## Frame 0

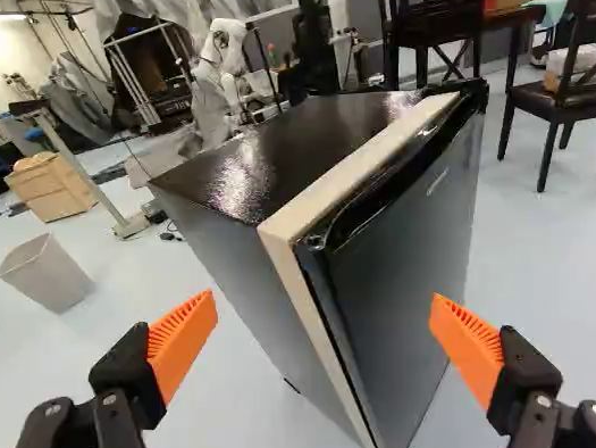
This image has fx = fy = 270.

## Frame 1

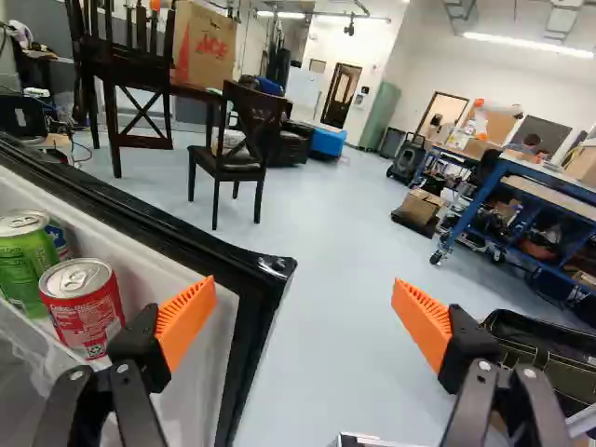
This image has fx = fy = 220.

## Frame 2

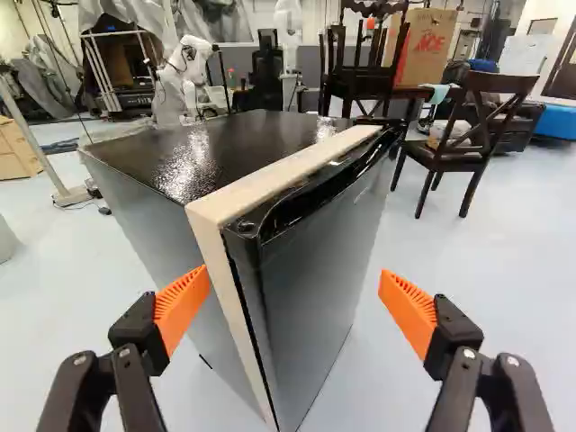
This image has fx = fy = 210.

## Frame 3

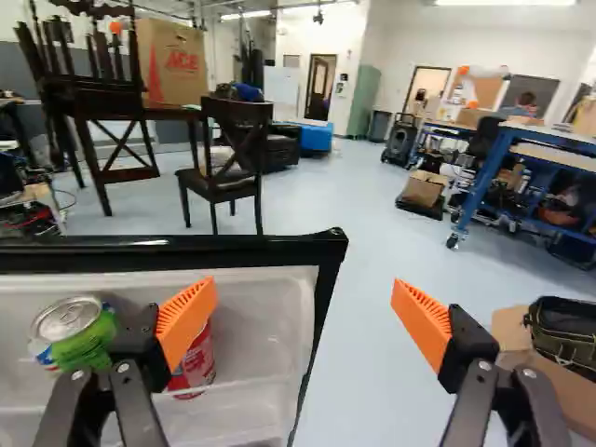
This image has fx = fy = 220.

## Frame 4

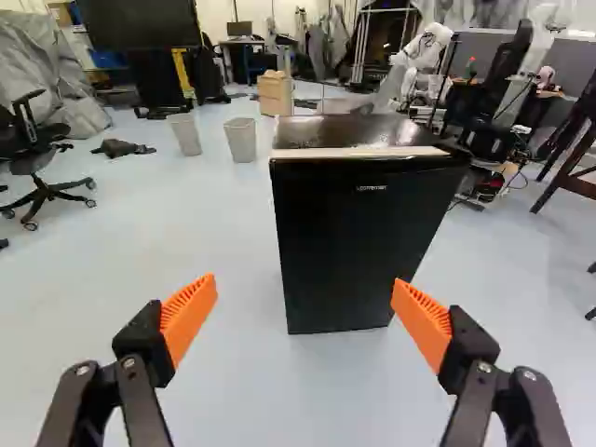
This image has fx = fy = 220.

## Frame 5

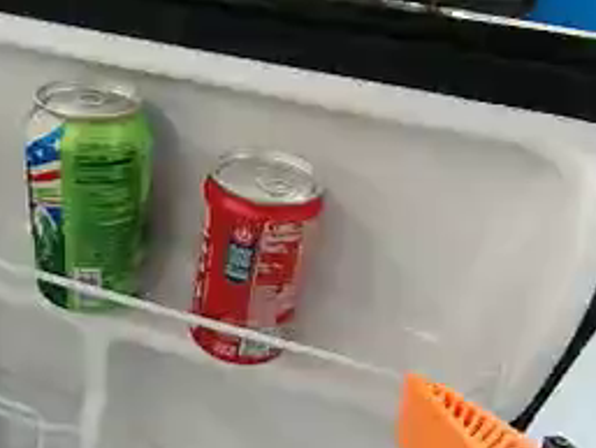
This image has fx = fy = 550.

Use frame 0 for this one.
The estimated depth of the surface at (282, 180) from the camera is 0.4 m.
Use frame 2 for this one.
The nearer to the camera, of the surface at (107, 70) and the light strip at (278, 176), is the light strip at (278, 176).
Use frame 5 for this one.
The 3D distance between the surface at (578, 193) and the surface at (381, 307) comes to 0.1 m.
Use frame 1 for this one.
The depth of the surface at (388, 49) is 5.5 m.
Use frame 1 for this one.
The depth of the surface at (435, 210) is 2.6 m.
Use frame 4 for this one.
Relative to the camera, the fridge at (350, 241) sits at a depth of 0.6 m.
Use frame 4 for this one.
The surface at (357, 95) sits 4.9 m from the camera.
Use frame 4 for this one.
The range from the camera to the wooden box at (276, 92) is 3.2 m.
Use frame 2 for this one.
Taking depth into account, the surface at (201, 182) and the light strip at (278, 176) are 0.1 m apart.
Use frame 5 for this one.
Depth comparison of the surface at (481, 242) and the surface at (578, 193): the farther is the surface at (481, 242).
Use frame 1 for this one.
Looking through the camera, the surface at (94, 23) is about 1.4 m away.
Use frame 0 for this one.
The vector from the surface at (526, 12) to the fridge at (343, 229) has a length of 2.4 m.
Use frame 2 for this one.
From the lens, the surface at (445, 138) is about 1.3 m away.
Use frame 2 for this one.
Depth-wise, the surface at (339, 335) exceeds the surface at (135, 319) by 0.6 m.
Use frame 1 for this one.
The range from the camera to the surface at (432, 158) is 4.2 m.
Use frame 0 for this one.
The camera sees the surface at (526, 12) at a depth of 1.6 m.
